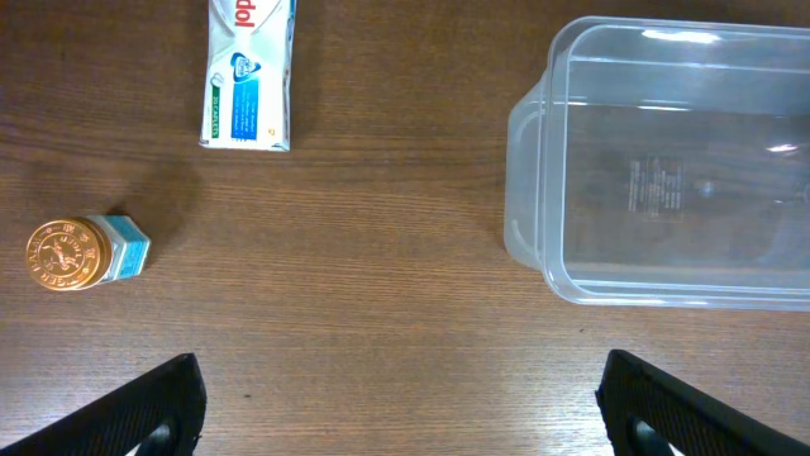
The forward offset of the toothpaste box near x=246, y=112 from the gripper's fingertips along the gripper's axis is 6.9 in.
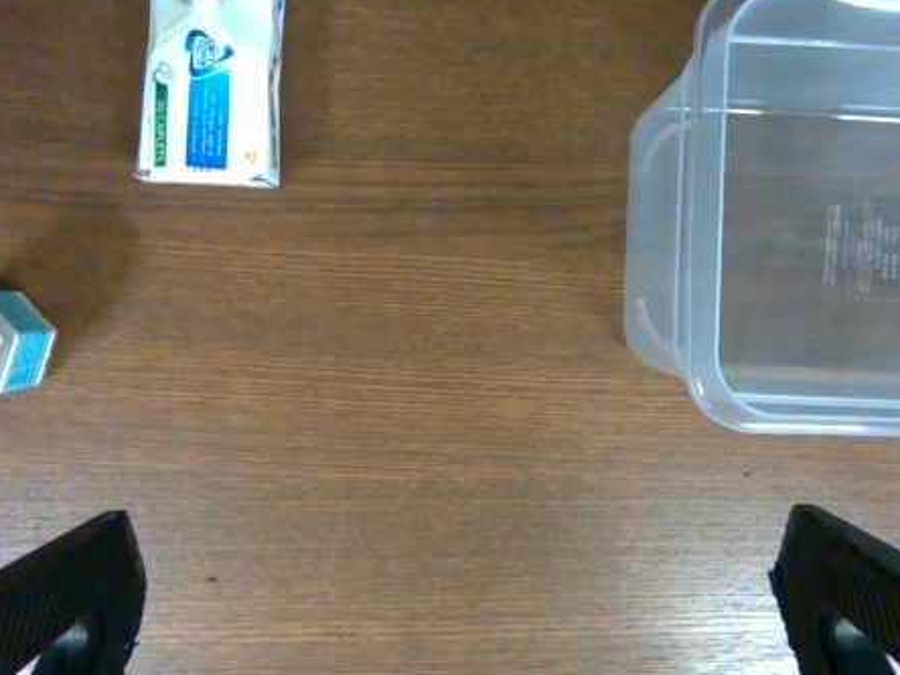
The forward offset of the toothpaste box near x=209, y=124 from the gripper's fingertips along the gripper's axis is 6.9 in.
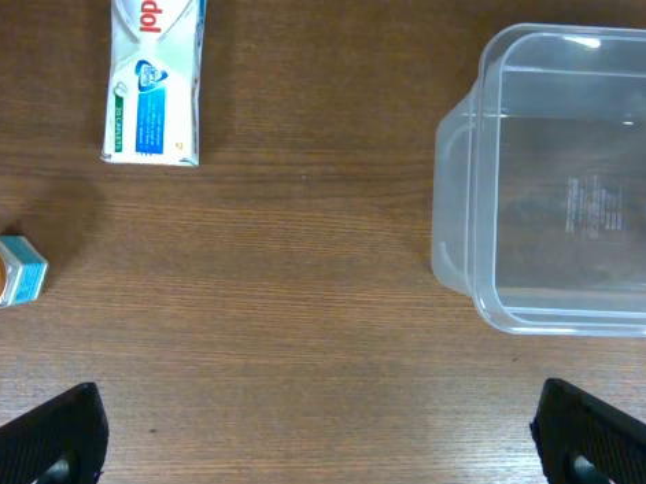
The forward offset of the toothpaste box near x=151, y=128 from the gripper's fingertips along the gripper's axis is 6.9 in.
